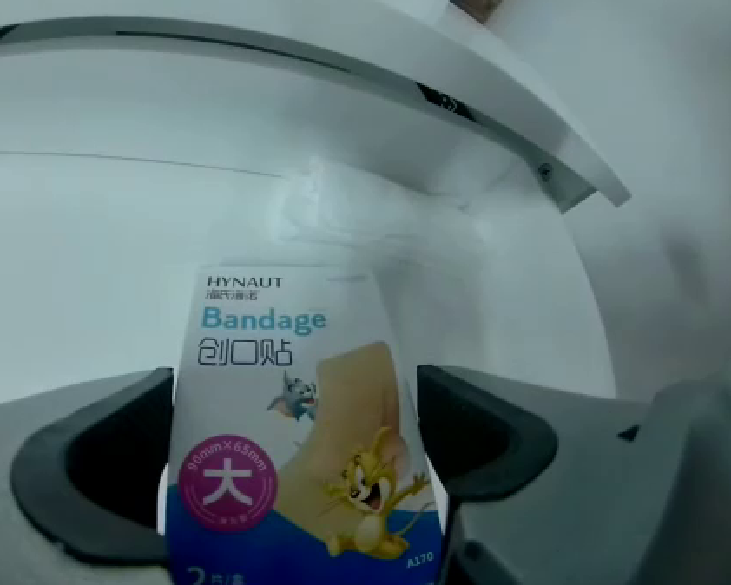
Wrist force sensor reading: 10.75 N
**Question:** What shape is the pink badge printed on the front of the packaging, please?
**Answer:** It is round.

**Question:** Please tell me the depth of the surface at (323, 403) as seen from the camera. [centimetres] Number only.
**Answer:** 9.5

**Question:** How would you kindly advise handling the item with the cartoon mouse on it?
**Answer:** Please grip it gently by its sides so that the light packaging isn't crushed.

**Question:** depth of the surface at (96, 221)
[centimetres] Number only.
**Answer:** 9.6

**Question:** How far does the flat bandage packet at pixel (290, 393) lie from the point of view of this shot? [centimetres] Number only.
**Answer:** 9.4

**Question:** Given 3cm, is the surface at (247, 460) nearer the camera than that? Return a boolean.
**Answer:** False

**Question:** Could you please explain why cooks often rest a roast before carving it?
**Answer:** Resting lets the juices settle back through the meat, so less is lost when it is carved.

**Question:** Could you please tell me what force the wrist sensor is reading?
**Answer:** 10.75 N

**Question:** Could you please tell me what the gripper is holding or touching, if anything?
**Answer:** The gripper has a box of Hynaut bandages between its jaws.

